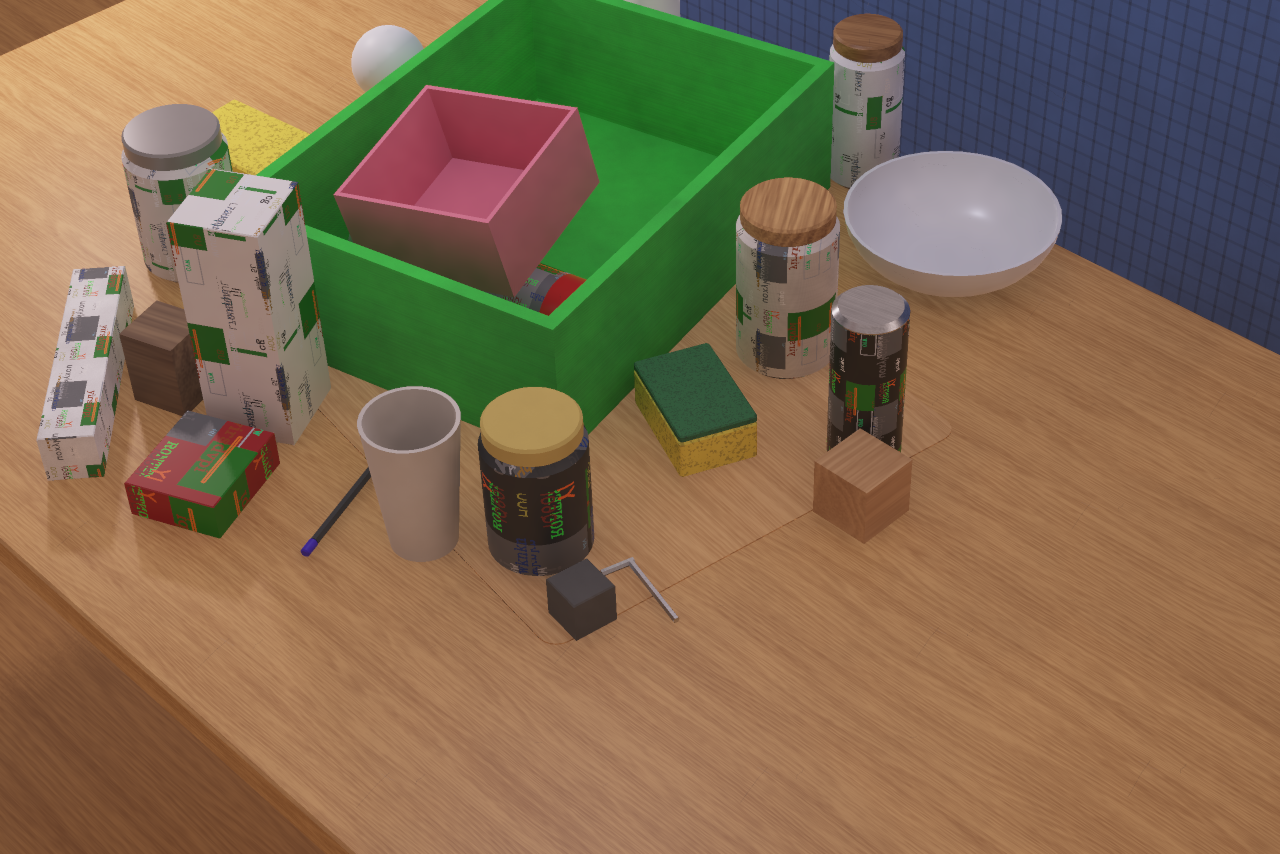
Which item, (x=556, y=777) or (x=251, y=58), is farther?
(x=251, y=58)

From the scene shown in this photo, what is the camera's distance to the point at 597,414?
5.117 feet

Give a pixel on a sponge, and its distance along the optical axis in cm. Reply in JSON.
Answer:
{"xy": [695, 409], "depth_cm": 151.6}

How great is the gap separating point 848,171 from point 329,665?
0.644 meters

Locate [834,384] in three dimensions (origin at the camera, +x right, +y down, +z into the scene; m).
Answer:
(0.134, -0.029, 1.476)

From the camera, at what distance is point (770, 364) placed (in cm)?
158.6

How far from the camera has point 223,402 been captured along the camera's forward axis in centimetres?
155.1

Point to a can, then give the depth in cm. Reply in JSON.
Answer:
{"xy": [868, 365], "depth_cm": 144.6}

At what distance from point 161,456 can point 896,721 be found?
550mm

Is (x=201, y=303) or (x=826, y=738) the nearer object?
(x=826, y=738)

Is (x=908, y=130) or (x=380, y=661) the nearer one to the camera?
(x=380, y=661)

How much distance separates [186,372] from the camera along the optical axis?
1574 millimetres

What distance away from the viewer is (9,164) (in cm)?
185.4

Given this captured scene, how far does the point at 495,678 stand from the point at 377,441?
18.3cm

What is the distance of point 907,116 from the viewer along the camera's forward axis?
6.671 ft

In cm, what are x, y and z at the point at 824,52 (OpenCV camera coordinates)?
(17.9, -36.3, 207.4)

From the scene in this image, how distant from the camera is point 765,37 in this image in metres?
2.126

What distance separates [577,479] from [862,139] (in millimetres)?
488

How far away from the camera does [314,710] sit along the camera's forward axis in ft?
4.477
